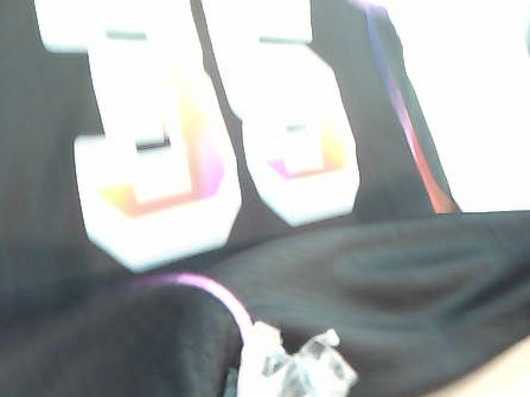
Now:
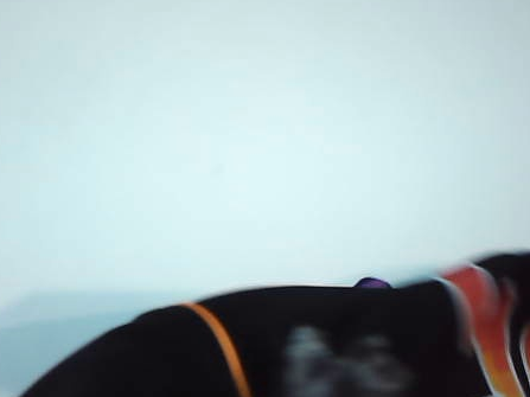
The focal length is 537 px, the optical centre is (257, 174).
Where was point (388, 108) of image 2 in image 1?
out of view
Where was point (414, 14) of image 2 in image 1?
out of view
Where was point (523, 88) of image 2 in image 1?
out of view
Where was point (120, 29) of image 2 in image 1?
out of view
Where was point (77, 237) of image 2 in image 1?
out of view
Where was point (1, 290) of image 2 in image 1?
out of view
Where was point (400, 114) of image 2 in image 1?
out of view
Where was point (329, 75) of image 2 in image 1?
out of view
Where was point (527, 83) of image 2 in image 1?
out of view
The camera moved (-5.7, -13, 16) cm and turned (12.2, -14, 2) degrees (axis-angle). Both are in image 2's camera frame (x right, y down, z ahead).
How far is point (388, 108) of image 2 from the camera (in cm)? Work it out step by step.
Match in image 1: out of view, so can't triangulate
Depth by eye ≈ 30.1 cm
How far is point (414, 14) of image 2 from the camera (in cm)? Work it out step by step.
Match in image 1: out of view, so can't triangulate
Depth by eye ≈ 36.1 cm
